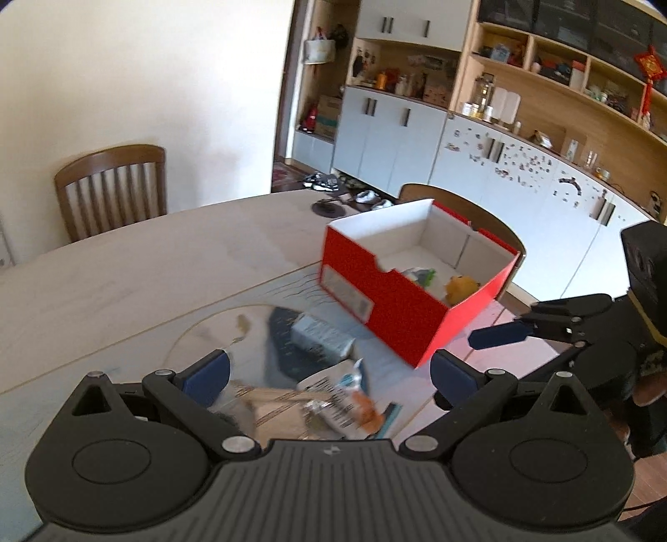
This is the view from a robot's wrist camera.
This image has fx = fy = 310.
Estimate how far the spot at pixel x=572, y=272 lies from the spot at pixel x=440, y=35 in the physical scene. (in centimeters) Leave out the unit.
177

How far does the camera sit from the spot at pixel x=110, y=298 in centimeters? Leave out the unit.
38

What's the depth to the spot at pixel x=573, y=155 in centimeters? Leave out the unit.
140

Between the spot at pixel x=160, y=323 and the spot at pixel x=194, y=266, which is at greater depth?
spot at pixel x=194, y=266

Give me the depth of the spot at pixel x=440, y=35. (in centimeters) Leave out the unit.
154

Find the depth of the spot at pixel x=368, y=420. (in centimeters) Leave out the unit.
30

How far apart, point to point, are the spot at pixel x=573, y=155 and the spot at pixel x=194, y=266 in centimeters? Leave out the unit.
211

